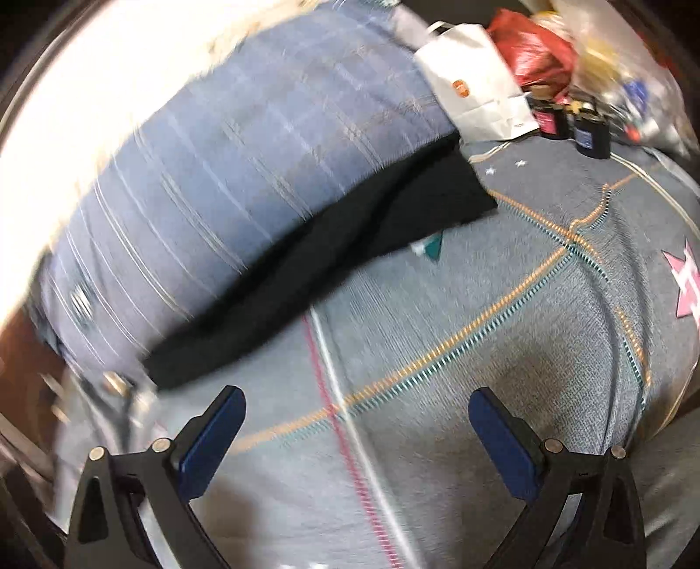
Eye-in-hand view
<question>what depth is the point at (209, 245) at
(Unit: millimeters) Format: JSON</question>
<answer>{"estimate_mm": 415}</answer>
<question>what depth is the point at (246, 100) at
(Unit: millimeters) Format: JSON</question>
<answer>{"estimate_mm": 334}</answer>
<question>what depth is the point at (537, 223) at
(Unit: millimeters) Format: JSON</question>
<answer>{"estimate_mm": 198}</answer>
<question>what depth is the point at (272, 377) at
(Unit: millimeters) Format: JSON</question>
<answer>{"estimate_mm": 256}</answer>
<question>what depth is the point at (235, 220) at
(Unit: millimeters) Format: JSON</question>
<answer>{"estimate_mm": 409}</answer>
